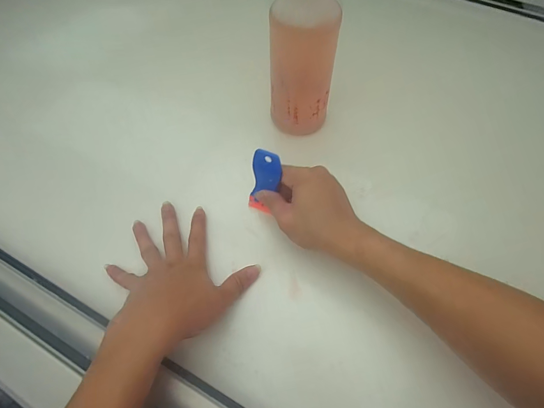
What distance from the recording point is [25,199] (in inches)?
50.29

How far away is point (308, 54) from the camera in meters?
0.39

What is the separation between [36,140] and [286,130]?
1.30m

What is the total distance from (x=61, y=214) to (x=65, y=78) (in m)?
0.59

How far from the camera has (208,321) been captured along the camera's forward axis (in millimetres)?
303

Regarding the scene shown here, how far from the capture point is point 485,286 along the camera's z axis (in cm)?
27.1

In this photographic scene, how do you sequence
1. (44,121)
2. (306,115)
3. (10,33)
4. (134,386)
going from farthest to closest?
1. (44,121)
2. (10,33)
3. (306,115)
4. (134,386)

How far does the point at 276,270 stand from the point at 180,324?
5.17 inches

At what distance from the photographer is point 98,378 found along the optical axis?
0.793 ft

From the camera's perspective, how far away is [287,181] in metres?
0.36

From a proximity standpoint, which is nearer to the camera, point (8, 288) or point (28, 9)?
point (8, 288)

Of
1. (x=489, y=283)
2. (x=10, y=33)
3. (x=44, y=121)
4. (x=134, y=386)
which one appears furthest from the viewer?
(x=44, y=121)

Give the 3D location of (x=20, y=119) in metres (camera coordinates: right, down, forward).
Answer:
(-0.976, -0.326, 1.246)

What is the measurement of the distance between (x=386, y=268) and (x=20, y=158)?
1482 millimetres

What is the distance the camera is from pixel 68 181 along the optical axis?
143.6cm

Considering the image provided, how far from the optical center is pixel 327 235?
0.33 m

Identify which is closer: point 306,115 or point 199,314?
point 199,314

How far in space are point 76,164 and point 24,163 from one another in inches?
8.30

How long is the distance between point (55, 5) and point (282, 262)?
4.917 ft

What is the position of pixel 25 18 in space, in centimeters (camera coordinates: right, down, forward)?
(-92.6, -69.6, 120.6)

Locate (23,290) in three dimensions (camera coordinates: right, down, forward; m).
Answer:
(-0.264, 0.092, 0.341)

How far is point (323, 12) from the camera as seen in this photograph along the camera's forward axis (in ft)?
1.18

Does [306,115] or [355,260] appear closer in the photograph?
[355,260]
